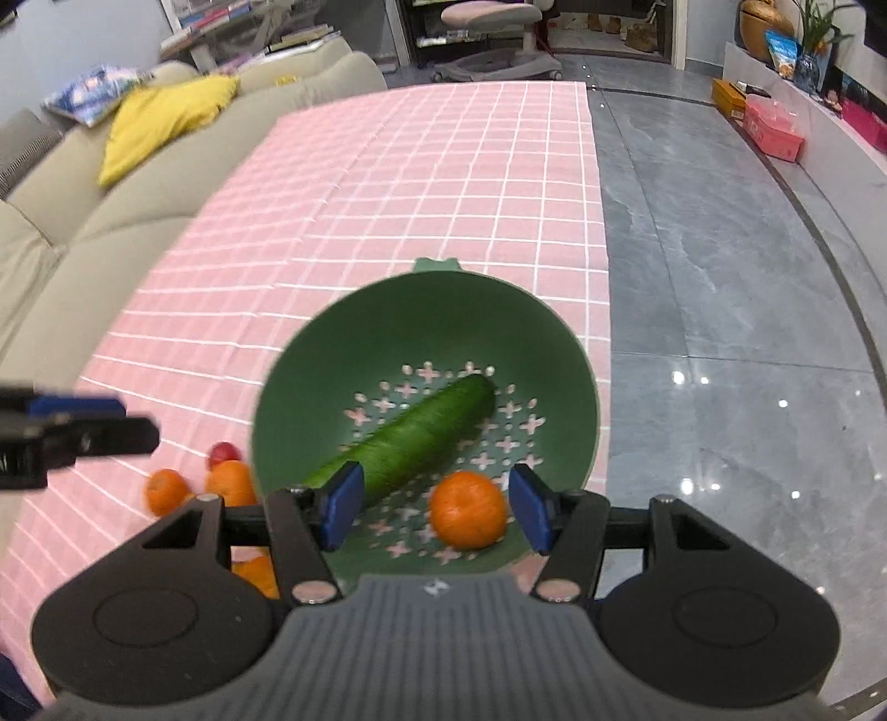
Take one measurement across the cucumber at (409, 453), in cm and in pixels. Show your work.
Actual span ~ 3.8 cm
Endpoints: (390, 421), (422, 475)
Span in pixels = sqrt((422 - 390)**2 + (475 - 421)**2) = 63 px
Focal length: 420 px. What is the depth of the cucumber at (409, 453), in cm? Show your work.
Depth = focal length * actual span / span in pixels = 420 * 3.8 / 63 = 25.3 cm
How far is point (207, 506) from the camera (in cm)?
8.2
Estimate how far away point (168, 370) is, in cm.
38.8
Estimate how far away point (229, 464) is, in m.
0.270
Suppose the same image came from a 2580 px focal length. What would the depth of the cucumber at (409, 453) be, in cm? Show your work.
Depth = focal length * actual span / span in pixels = 2580 * 3.8 / 63 = 155.6 cm
